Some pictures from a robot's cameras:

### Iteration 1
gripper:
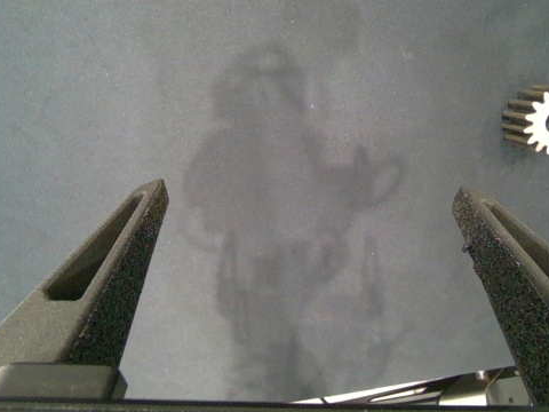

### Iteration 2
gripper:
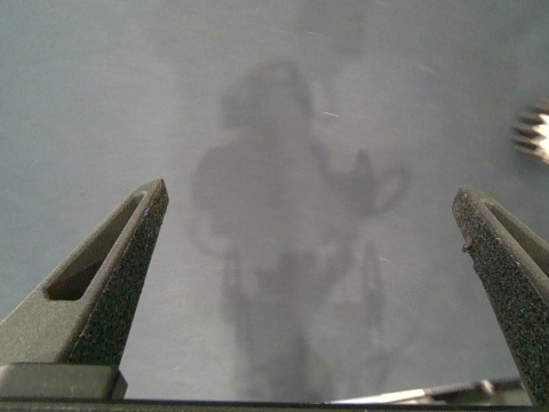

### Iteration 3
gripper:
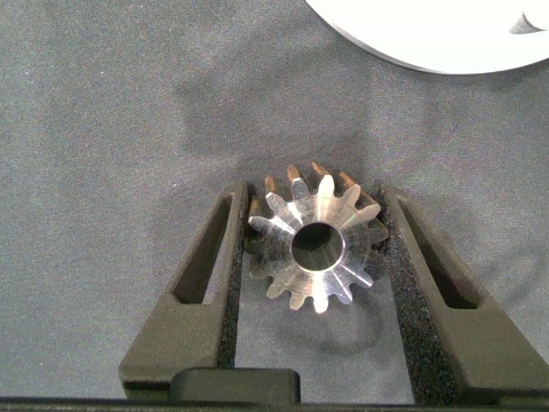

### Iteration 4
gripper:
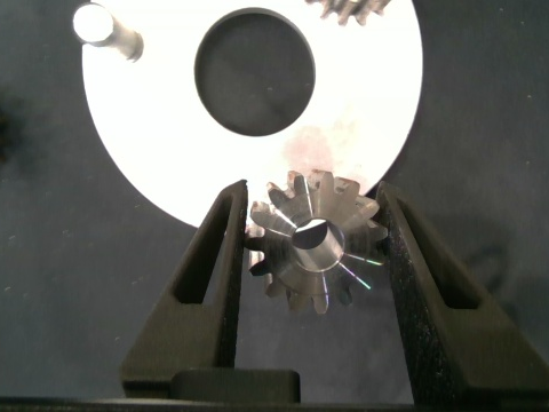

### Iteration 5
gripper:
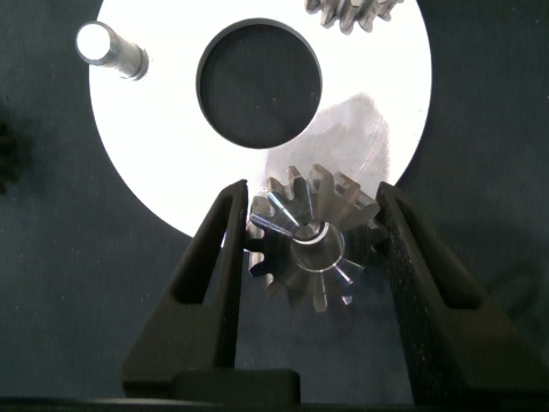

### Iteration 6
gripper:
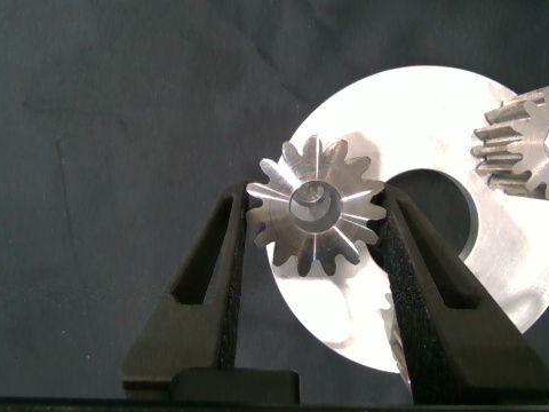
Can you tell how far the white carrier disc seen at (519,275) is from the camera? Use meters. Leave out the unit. 0.160
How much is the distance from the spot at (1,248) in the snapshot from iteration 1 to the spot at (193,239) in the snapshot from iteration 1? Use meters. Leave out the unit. 0.143
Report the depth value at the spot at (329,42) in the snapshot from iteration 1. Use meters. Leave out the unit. 0.236
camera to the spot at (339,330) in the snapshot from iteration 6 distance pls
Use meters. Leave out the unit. 0.166
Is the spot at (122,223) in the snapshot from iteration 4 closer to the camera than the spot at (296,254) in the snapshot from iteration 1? yes
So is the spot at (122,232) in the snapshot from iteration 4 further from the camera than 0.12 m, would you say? yes
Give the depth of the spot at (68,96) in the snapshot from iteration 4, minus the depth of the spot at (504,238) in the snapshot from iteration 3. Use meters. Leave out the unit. 0.021
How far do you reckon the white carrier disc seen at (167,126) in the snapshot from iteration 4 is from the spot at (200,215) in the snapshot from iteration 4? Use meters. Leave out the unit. 0.039
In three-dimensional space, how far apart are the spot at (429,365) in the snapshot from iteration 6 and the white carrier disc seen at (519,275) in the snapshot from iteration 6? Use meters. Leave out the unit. 0.113
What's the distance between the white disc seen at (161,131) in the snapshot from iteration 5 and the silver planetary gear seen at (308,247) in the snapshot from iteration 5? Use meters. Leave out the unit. 0.081
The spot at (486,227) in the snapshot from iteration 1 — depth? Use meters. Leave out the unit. 0.102
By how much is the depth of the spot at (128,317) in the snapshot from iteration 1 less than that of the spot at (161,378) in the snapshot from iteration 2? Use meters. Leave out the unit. 0.237
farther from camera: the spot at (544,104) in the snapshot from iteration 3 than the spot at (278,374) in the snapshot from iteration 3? yes
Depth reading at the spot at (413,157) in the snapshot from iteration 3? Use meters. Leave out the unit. 0.125
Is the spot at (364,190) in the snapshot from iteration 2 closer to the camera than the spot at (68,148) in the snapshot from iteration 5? no
